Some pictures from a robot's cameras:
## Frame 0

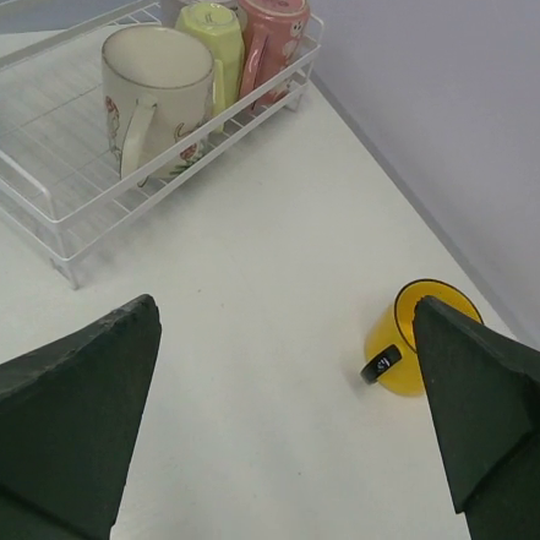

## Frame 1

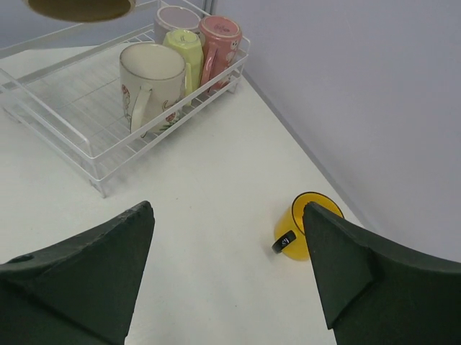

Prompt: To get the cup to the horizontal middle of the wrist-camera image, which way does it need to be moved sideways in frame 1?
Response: Right

